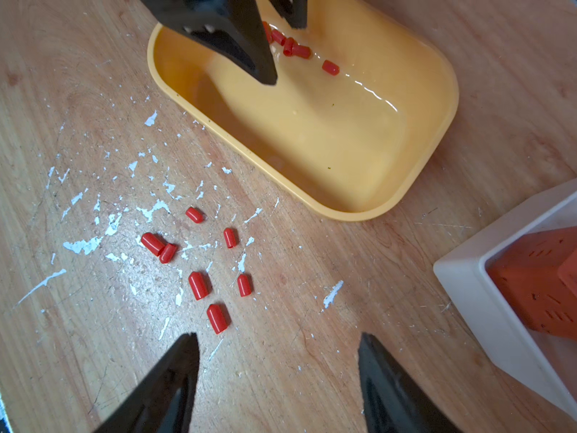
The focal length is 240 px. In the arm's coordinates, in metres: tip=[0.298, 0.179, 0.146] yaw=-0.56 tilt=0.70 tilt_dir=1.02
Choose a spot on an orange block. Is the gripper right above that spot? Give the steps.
Orange block: pixel (563, 275)
Going straight down, the gripper lands at: (284, 306)
Gap right in the picture ≈ 0.188 m
Gap up in the picture ≈ 0.028 m
Picture right, in the arm's axes = (cos(yaw), sin(yaw)) = (cos(-0.56), sin(-0.56)) = (0.847, -0.531)
Picture up, in the arm's axes = (-sin(yaw), cos(yaw)) = (0.531, 0.847)
Move = gap right × picture right + gap up × picture up = 0.188 × (0.847, -0.531) + 0.028 × (0.531, 0.847) = (0.174, -0.076) m
Target = tip + move = (0.298, 0.179) + (0.174, -0.076) = (0.472, 0.103) m
Distance to move = √(0.174² + (-0.076)²) = 0.190 m
Lined up (within 0.02 m)? 0.190 ≥ 0.02, so no
